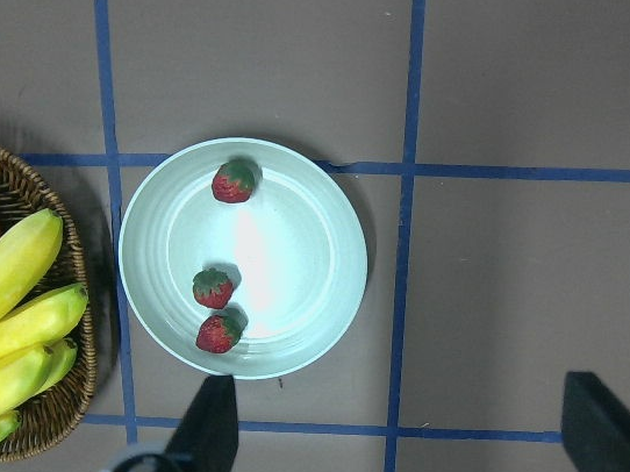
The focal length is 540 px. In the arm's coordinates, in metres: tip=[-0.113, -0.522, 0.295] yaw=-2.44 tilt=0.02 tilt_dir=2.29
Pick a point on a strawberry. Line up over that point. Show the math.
Strawberry: pixel (219, 334)
Going straight down, the gripper lands at: (381, 222)
Error right in the picture ≈ -0.132 m
Error up in the picture ≈ -0.083 m
Picture right, in the arm's axes = (cos(yaw), sin(yaw)) = (cos(-2.44), sin(-2.44)) = (-0.764, -0.645)
Picture up, in the arm's axes = (-sin(yaw), cos(yaw)) = (0.645, -0.764)
Move = error right · picture right + error up · picture up = -0.132 · (-0.764, -0.645) + (-0.083) · (0.645, -0.764) = (0.047, 0.149) m
Goal = tip + move = (-0.113, -0.522) + (0.047, 0.149) = (-0.066, -0.373) m
Length of the move = √(0.047² + 0.149²) = 0.156 m
Lined up to begin with (within 0.02 m)? 0.156 ≥ 0.02, so no
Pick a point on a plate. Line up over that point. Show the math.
Plate: pixel (292, 243)
Going straight down, the gripper lands at: (381, 222)
Error right in the picture ≈ -0.073 m
Error up in the picture ≈ -0.015 m
Picture right, in the arm's axes = (cos(yaw), sin(yaw)) = (cos(-2.44), sin(-2.44)) = (-0.764, -0.645)
Picture up, in the arm's axes = (-sin(yaw), cos(yaw)) = (0.645, -0.764)
Move = error right · picture right + error up · picture up = -0.073 · (-0.764, -0.645) + (-0.015) · (0.645, -0.764) = (0.046, 0.059) m
Goal = tip + move = (-0.113, -0.522) + (0.046, 0.059) = (-0.067, -0.463) m
Length of the move = √(0.046² + 0.059²) = 0.075 m
Lined up to begin with (within 0.02 m)? 0.075 ≥ 0.02, so no
